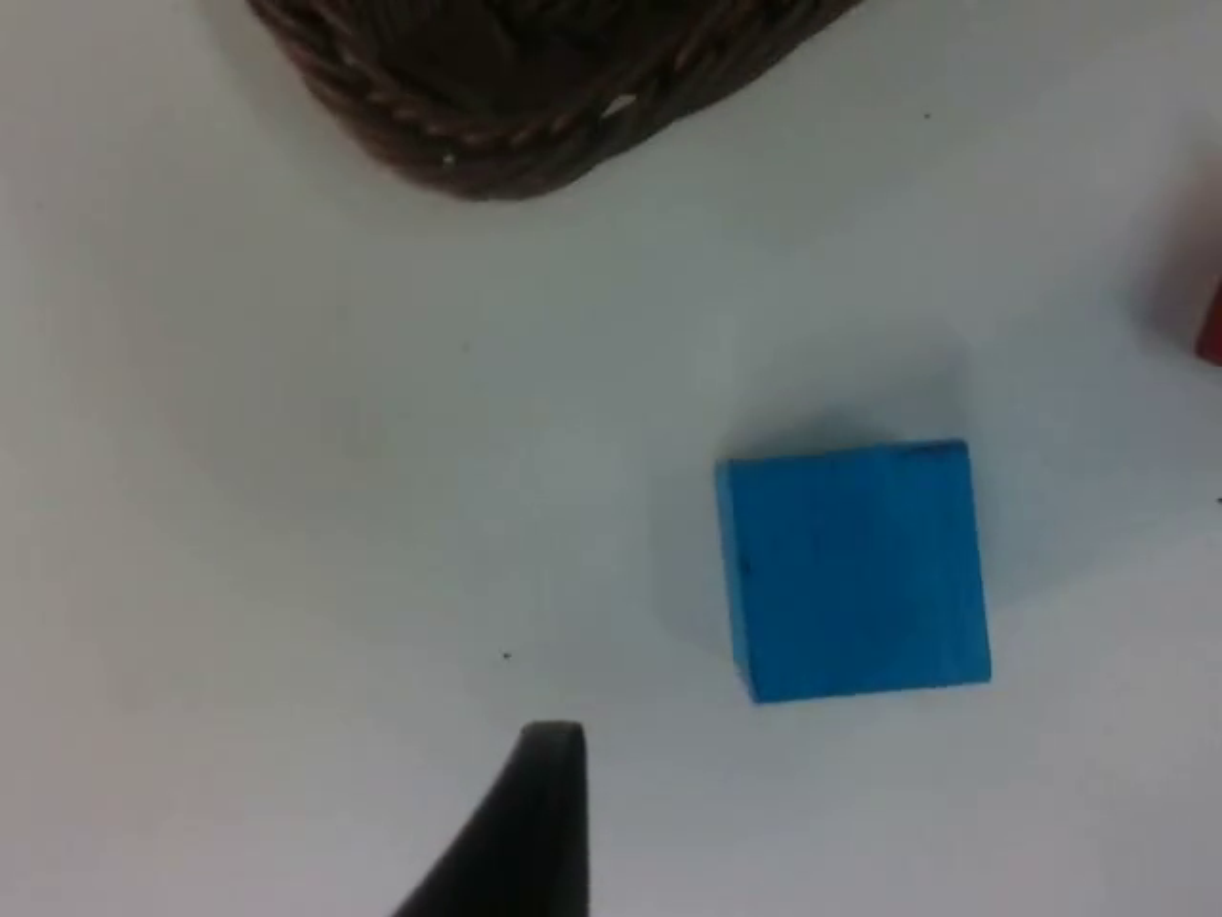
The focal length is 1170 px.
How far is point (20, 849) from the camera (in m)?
0.29
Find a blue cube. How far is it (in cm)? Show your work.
Location: (850, 549)
Opposite edges: (840, 454), (866, 692)
Span in the image = √((866 − 840)² + (692 − 454)²) = 239 px
True span ≈ 4.9 cm
Distance = focal length × true span / span in the image = 1170 × 4.9 / 239 = 24.0 cm
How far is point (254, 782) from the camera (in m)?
0.29
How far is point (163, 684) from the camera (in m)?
0.29
